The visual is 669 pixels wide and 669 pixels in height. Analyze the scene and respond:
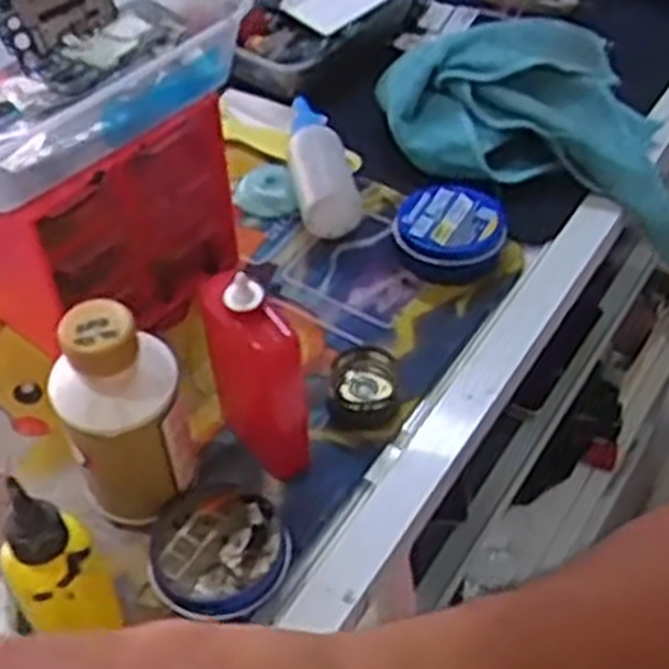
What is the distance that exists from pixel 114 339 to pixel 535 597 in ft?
0.621

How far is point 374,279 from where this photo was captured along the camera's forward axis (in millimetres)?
583

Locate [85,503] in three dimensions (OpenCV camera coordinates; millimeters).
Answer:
(-120, 81, 486)

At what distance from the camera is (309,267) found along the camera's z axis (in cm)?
58.5

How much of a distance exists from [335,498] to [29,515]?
16.1cm

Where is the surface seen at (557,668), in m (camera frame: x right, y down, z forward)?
(0.076, 0.114, 0.342)

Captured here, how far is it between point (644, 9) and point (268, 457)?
50.2 cm

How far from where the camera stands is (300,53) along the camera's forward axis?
2.174 ft

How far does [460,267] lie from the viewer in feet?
1.881

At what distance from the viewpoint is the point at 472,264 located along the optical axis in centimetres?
57.5

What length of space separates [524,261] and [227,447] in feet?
0.680

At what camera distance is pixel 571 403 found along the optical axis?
1291mm

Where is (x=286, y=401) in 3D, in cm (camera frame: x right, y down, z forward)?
(-2.2, 3.2, 47.4)

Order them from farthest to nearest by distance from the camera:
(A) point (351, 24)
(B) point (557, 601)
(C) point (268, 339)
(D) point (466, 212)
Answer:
(A) point (351, 24) > (D) point (466, 212) > (C) point (268, 339) > (B) point (557, 601)

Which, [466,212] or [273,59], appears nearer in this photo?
[466,212]

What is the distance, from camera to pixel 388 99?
2.058 feet

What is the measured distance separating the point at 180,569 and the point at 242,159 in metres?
0.290

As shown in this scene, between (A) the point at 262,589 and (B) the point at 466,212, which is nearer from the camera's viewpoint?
(A) the point at 262,589

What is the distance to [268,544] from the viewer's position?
1.549 ft

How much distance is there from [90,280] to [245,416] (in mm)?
116

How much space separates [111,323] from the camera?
0.410 metres

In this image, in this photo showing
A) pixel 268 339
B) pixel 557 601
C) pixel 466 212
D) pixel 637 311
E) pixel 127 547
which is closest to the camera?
pixel 557 601
